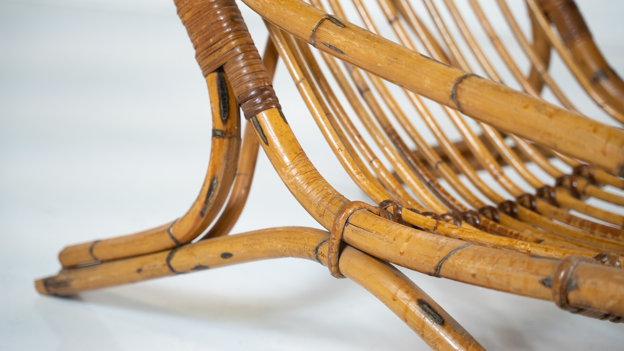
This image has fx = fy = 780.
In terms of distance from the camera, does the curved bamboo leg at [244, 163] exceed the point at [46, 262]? No.
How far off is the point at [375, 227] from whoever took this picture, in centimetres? I'd say 59.9 centimeters.
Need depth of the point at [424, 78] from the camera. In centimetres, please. About 56.3 centimeters.
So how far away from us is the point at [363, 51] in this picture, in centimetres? The depth is 59.0 centimeters.
